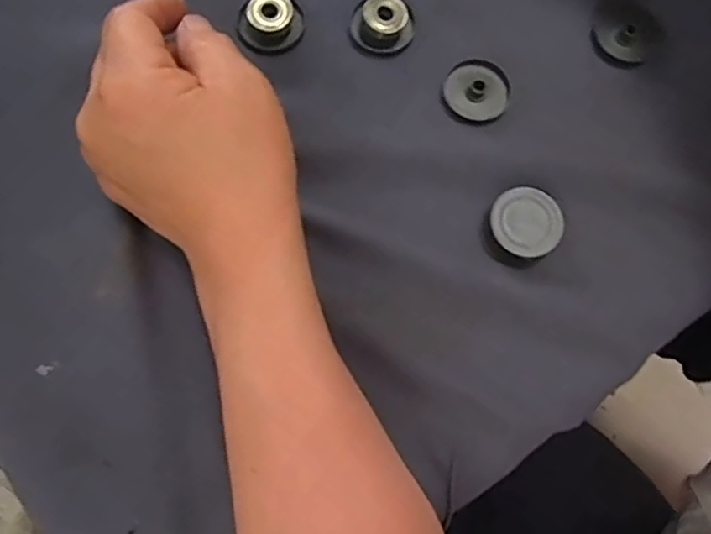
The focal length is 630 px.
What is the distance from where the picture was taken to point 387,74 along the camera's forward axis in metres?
0.30

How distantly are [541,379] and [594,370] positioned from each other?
2.3cm

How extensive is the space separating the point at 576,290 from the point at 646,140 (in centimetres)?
8.4

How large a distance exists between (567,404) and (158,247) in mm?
189

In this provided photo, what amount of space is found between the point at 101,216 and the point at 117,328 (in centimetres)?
5.0

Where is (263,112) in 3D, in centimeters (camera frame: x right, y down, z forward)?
(-3.5, -5.9, 23.8)

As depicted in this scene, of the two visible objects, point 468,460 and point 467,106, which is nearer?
point 468,460

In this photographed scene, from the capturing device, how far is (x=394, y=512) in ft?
0.76

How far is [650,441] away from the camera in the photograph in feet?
2.54

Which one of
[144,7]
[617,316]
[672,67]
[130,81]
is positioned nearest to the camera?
[130,81]

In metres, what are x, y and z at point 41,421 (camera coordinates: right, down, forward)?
(-0.128, 0.063, 0.265)

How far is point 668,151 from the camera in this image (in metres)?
0.29

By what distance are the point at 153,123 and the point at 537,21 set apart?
202mm

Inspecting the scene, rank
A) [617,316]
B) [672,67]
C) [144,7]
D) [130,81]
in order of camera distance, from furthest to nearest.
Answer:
[672,67] → [617,316] → [144,7] → [130,81]

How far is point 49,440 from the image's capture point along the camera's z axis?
26.3cm

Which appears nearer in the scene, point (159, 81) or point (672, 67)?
point (159, 81)

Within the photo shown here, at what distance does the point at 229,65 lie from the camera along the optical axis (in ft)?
0.79

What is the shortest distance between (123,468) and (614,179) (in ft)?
0.81

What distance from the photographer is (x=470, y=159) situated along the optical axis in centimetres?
28.8

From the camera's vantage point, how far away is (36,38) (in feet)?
1.00

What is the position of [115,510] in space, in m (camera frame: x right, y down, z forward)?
(-0.095, 0.095, 0.258)

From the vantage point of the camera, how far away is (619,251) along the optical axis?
28.4 centimetres

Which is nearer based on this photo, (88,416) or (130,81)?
(130,81)
